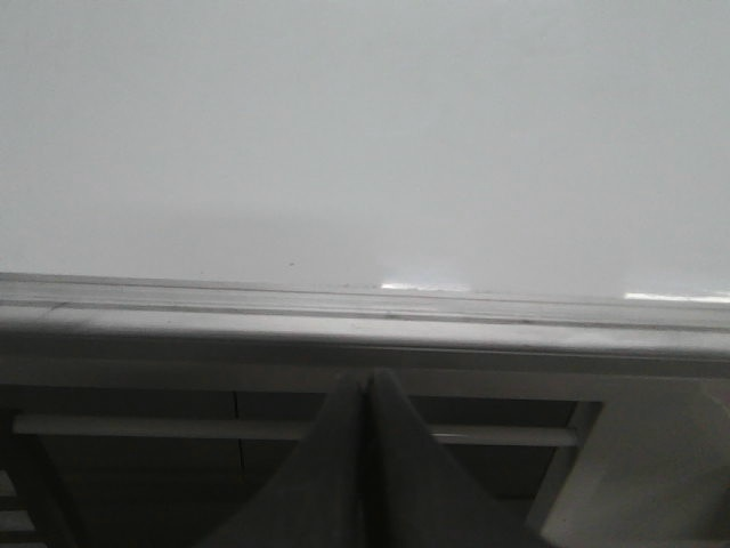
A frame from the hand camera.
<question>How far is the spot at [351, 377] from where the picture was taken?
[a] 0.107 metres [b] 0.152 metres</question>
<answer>[a] 0.107 metres</answer>
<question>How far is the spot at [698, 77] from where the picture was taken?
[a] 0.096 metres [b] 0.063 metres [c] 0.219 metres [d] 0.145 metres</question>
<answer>[c] 0.219 metres</answer>
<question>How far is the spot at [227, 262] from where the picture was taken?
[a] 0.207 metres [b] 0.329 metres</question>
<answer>[a] 0.207 metres</answer>
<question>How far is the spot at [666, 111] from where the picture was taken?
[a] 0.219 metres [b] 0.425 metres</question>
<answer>[a] 0.219 metres</answer>
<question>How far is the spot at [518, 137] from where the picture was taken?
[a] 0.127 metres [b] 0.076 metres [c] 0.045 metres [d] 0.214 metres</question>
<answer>[d] 0.214 metres</answer>
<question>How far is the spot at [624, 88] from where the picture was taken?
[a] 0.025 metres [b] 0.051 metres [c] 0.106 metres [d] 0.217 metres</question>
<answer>[d] 0.217 metres</answer>
